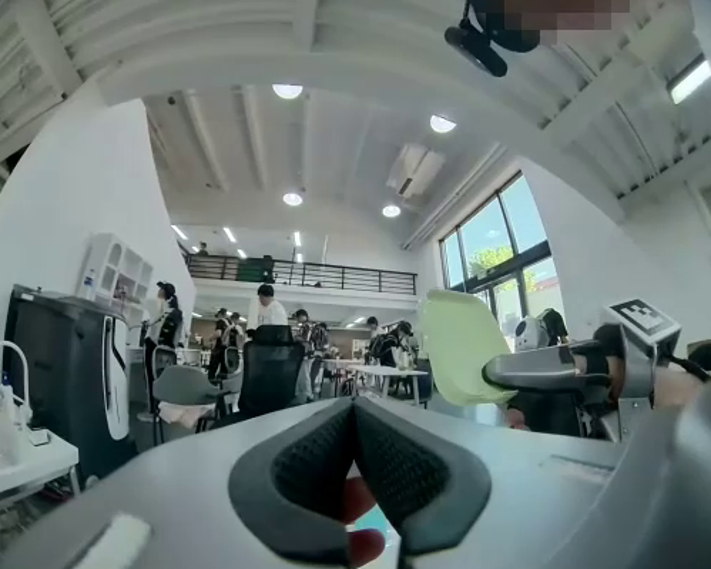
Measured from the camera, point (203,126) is 361 centimetres away.
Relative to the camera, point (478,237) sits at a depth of 480 centimetres.
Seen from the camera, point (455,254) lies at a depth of 558 centimetres.
